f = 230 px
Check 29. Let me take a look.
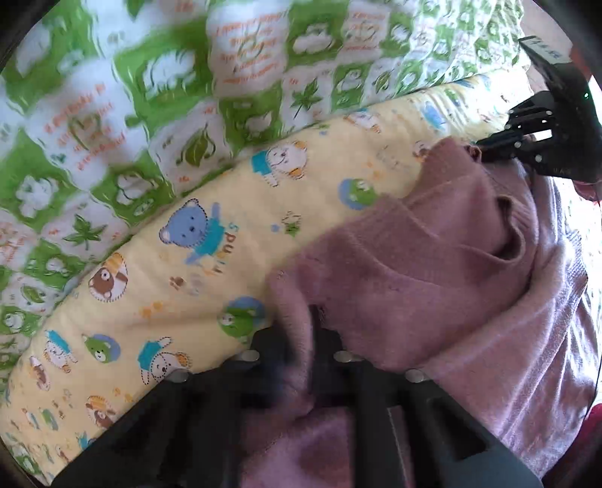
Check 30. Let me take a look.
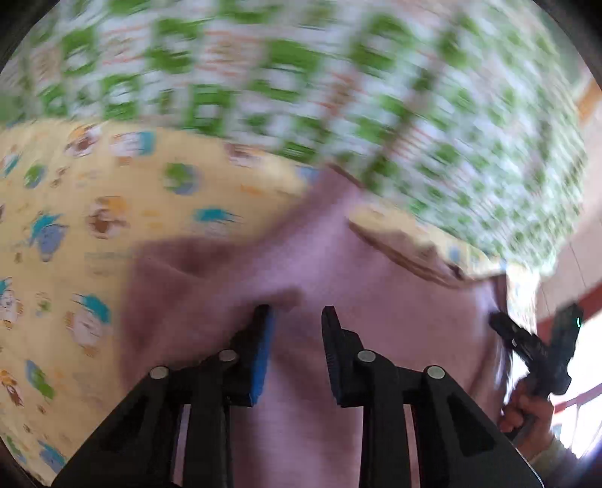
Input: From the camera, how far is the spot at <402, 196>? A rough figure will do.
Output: 10 inches
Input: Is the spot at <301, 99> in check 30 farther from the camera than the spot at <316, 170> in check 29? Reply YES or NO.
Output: YES
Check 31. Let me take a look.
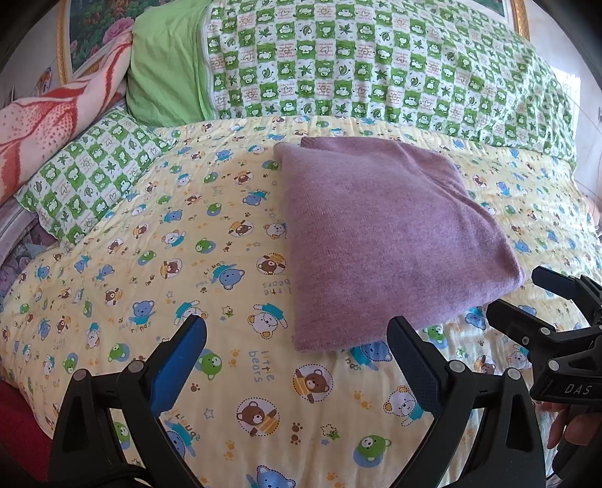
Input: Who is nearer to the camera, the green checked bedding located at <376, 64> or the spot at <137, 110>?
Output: The green checked bedding located at <376, 64>
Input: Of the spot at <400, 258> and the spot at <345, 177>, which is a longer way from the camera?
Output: The spot at <345, 177>
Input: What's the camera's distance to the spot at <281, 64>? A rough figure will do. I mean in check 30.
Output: 5 inches
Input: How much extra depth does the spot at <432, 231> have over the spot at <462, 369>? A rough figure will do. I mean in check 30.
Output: 3 inches
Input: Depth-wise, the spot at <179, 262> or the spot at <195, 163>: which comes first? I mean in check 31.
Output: The spot at <179, 262>
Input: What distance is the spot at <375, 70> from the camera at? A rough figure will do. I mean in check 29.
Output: 5 inches
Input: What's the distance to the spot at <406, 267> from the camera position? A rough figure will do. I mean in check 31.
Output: 7 inches
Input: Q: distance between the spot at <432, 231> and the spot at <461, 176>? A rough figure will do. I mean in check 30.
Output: 3 inches
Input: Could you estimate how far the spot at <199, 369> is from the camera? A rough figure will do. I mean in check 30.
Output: 3 inches
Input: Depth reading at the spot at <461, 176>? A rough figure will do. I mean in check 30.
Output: 8 inches
